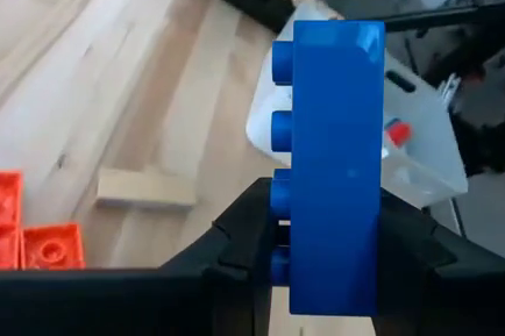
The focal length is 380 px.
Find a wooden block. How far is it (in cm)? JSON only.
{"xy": [149, 188], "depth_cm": 28.9}
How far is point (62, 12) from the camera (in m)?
0.35
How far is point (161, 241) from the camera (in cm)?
28.7
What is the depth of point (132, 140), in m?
0.32
